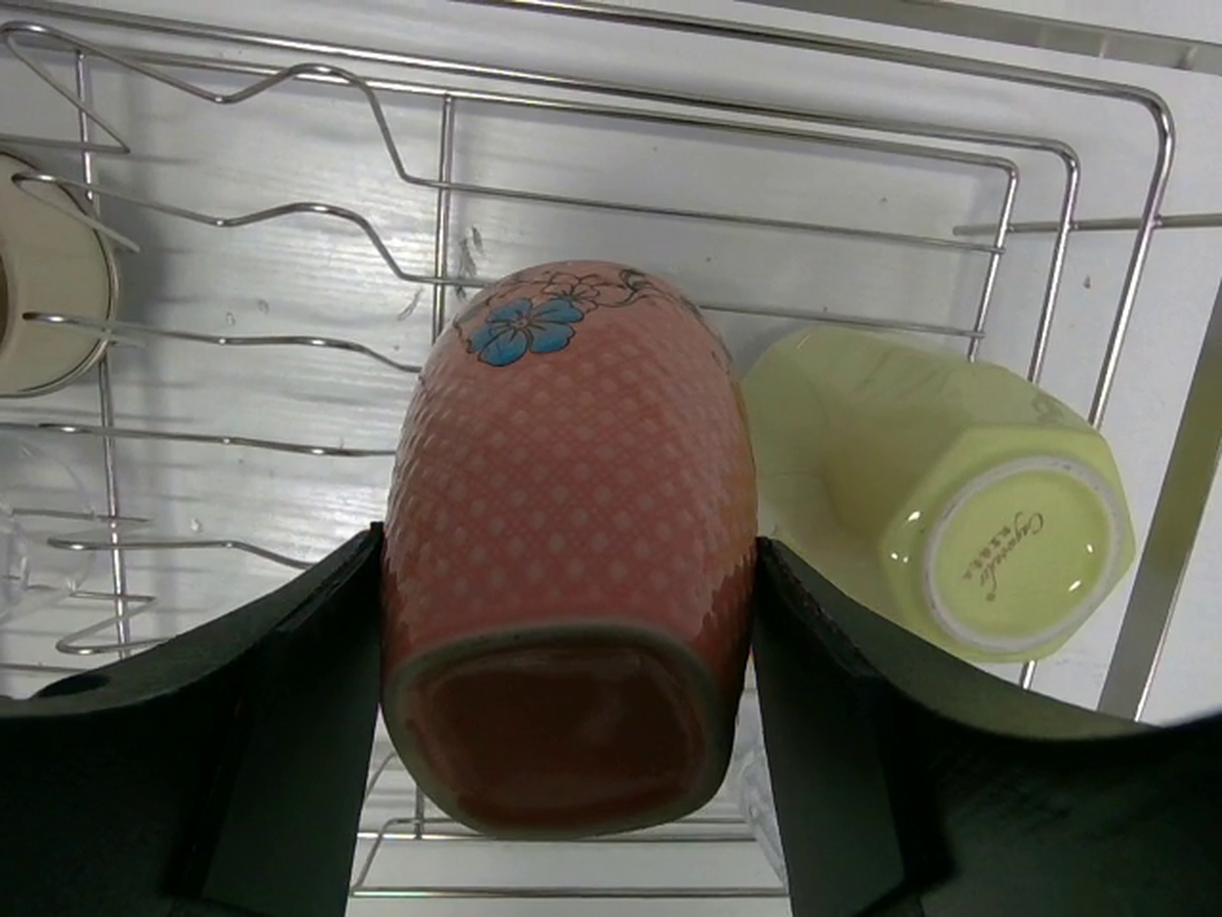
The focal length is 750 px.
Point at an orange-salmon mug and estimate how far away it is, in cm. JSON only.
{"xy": [564, 459], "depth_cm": 11.7}
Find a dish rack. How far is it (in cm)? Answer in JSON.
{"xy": [1064, 226], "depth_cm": 26.4}
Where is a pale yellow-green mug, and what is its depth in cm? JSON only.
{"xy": [917, 486], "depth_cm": 16.3}
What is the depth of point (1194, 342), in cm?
30.4
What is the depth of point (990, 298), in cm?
29.1
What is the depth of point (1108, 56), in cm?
27.1
